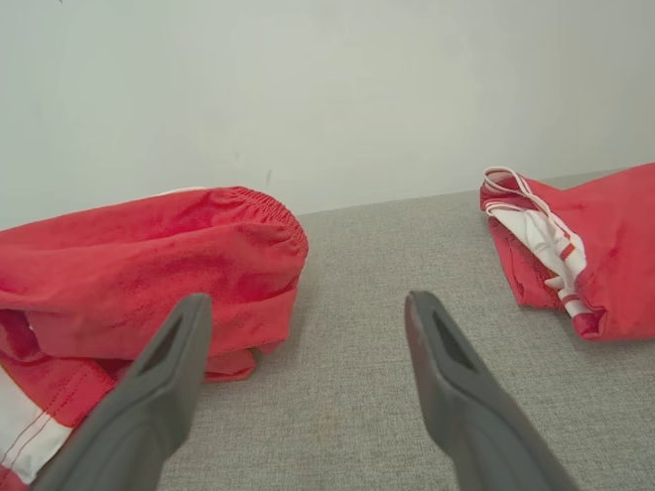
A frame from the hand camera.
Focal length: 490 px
**How far back from the lens is the point at (403, 445) (mm)? Roughly is fine. Just the number.**
208

**Could you estimate how far the point at (112, 336) is from the camera (mm)? Roughly is fine. Just the number.**
202

**Tell me if the point at (449, 268) is nearer to the camera than 220 mm. Yes or no?**
No.

**In this image, is the point at (290, 117) over 340 mm away from the camera? Yes or no?**
Yes.

**Please identify which of the point at (50, 4) and the point at (377, 226) is nearest the camera.**
point at (377, 226)

**Tell me the distance from the viewpoint to the point at (44, 84). Answer in mm. Roughly is fine. Just the number.**
604

